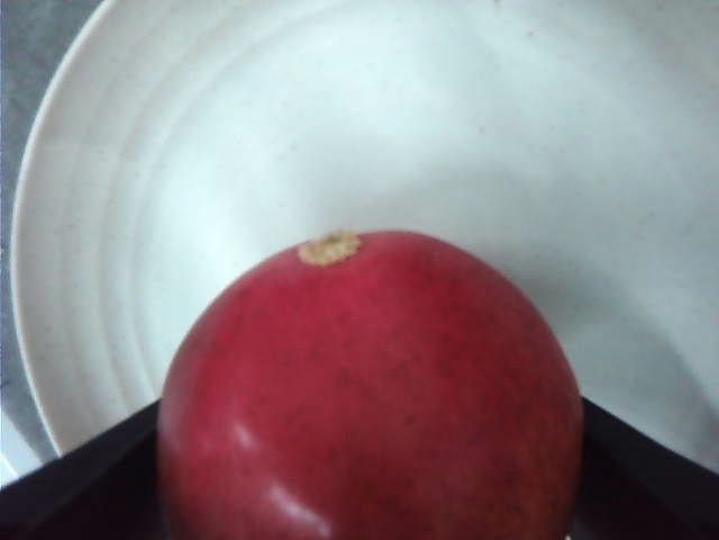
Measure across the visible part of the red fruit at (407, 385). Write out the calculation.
Actual size ≈ 6.6 cm
Opposite edges: (165, 385), (575, 385)
Apparent size = 575 - 165 = 410 px
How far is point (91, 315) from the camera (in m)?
0.14
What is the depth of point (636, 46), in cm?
10.3
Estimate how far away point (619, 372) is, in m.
0.12
